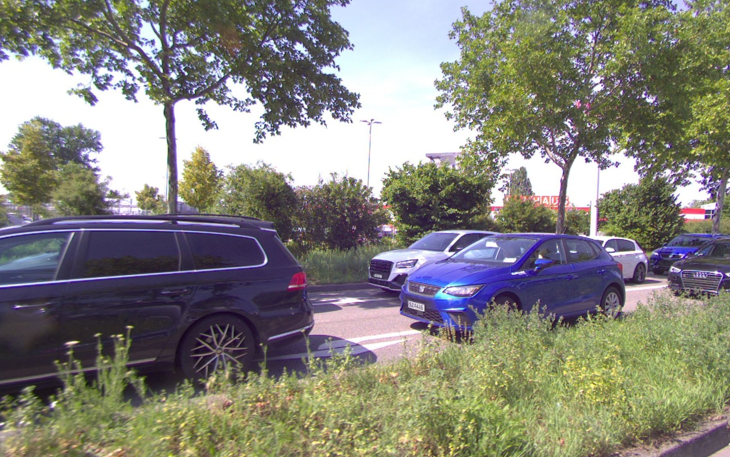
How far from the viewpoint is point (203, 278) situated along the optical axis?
381 centimetres

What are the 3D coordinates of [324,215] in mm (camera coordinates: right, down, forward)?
(-1994, -605, 20369)

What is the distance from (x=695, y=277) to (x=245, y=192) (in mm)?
14386

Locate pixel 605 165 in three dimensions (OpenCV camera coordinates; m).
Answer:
(11.68, -2.93, 19.81)

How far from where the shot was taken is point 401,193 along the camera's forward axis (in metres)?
21.8

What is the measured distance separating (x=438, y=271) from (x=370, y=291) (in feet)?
13.8

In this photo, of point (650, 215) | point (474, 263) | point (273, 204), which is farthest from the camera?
point (650, 215)

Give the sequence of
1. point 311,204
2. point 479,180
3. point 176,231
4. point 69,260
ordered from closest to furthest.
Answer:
point 69,260, point 176,231, point 311,204, point 479,180

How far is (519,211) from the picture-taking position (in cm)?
2686

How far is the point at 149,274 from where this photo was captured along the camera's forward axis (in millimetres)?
3540

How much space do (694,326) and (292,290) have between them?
4.12m

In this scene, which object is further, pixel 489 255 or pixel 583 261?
pixel 489 255

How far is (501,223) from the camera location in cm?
2733

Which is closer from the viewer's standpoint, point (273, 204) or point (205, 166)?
point (273, 204)

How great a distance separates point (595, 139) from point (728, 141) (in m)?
10.5

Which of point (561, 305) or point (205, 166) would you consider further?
point (205, 166)

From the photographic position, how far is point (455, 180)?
74.5ft

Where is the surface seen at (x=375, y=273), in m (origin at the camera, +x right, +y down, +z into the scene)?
(0.24, 0.94, 8.95)

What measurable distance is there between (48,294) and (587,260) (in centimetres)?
691

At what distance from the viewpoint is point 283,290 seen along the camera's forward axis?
4250 mm

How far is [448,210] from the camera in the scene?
21.5m

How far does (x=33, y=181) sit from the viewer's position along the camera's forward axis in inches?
800

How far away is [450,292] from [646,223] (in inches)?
1435
